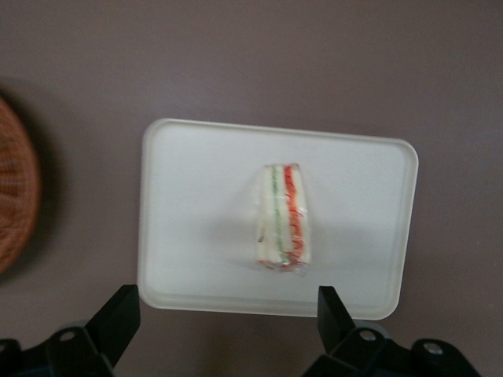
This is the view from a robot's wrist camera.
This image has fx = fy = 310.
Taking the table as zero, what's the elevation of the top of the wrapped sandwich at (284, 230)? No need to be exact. roughly 22 mm
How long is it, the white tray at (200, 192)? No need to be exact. roughly 380 mm
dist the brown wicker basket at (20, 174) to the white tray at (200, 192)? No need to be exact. roughly 231 mm
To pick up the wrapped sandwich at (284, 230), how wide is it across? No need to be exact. roughly 65 mm
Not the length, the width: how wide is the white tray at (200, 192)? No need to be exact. roughly 266 mm
